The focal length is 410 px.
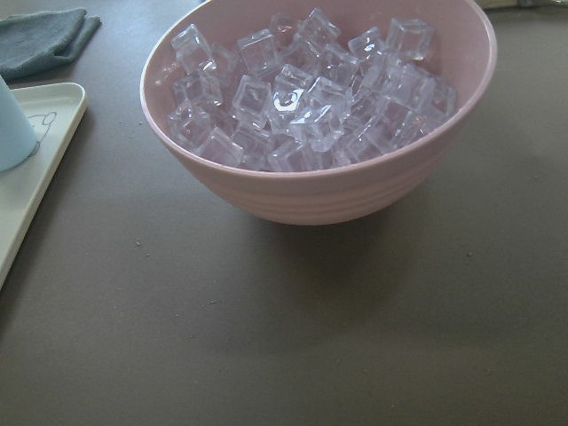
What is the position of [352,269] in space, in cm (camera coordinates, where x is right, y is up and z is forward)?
(4.3, -3.4, 25.7)

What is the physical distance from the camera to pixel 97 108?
1.312 feet

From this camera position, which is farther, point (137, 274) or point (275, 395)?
point (137, 274)

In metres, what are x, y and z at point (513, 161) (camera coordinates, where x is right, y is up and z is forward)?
(0.159, 0.038, 0.286)

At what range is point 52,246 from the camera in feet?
1.006

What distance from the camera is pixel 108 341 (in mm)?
254

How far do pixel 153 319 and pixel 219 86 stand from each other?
16.0 centimetres

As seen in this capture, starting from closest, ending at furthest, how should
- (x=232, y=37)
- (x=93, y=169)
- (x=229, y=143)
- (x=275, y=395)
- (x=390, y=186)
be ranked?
(x=390, y=186) → (x=275, y=395) → (x=229, y=143) → (x=232, y=37) → (x=93, y=169)

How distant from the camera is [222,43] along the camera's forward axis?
0.976 feet

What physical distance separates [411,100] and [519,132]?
0.110m

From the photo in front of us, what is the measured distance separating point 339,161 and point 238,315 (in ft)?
0.363

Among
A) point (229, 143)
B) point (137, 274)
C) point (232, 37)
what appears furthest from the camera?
point (232, 37)

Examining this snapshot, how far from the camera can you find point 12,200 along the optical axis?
0.341 meters

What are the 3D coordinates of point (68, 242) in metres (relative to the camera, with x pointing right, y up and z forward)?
(-0.160, -0.020, 0.306)

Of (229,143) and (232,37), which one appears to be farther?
(232,37)

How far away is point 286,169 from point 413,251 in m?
0.095

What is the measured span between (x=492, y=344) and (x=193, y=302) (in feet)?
0.570

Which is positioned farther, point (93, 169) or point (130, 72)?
point (130, 72)

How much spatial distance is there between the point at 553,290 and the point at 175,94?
0.255 metres

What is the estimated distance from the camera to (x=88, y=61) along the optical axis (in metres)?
0.456

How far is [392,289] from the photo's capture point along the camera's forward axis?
0.245m

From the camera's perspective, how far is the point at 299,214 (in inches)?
8.34

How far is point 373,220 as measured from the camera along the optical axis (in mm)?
276
